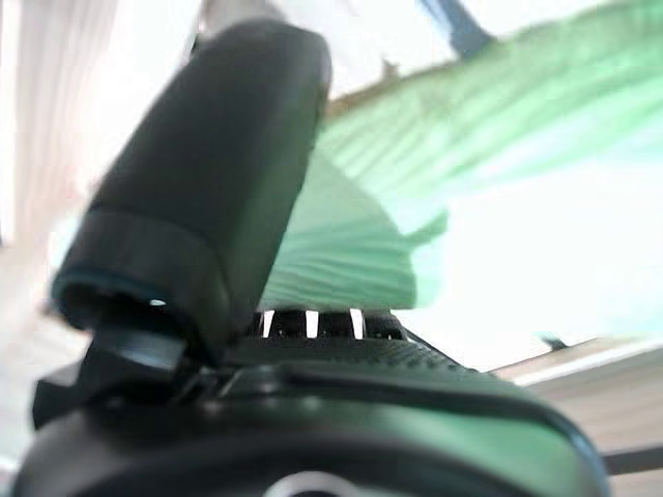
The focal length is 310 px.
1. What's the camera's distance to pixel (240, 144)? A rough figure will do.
6 centimetres
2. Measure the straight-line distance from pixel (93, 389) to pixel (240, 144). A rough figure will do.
5 centimetres
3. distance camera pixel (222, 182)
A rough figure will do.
6 centimetres
